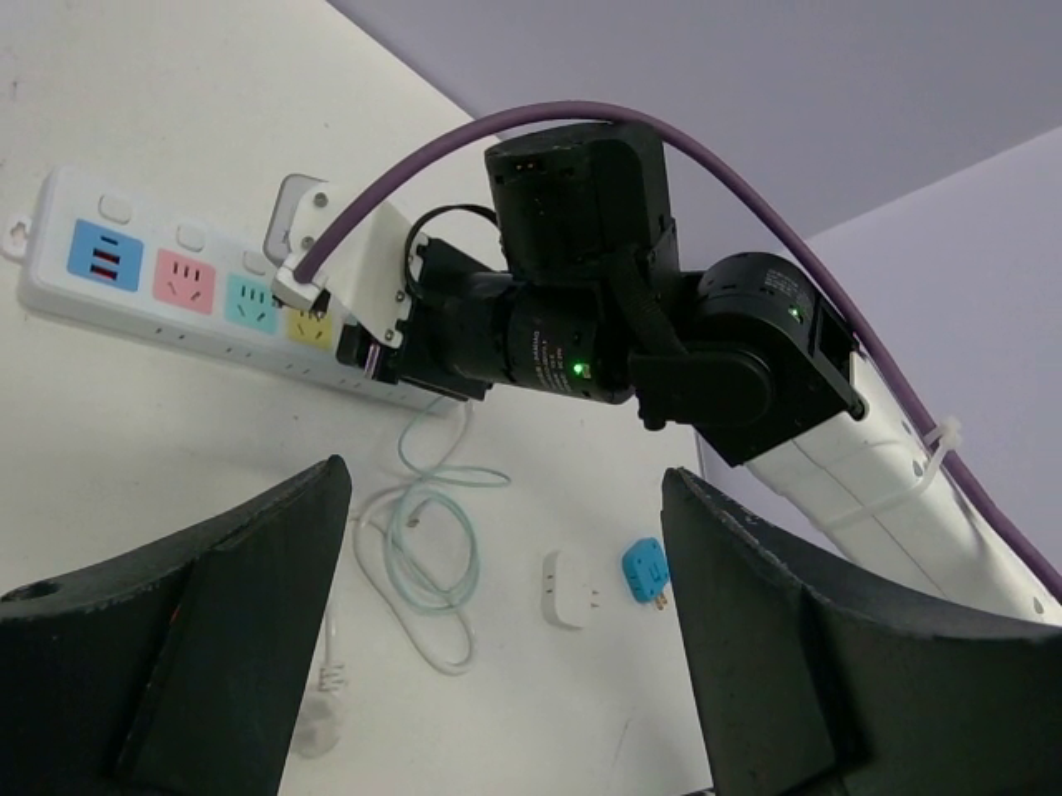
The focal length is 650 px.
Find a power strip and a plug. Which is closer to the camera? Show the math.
Power strip: pixel (120, 264), depth ≈ 35.4 cm
Plug: pixel (647, 572), depth ≈ 69.3 cm
Comparison: 35.4 < 69.3
Answer: power strip
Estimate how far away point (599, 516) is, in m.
0.69
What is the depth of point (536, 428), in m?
0.65
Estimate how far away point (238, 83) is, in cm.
48.7
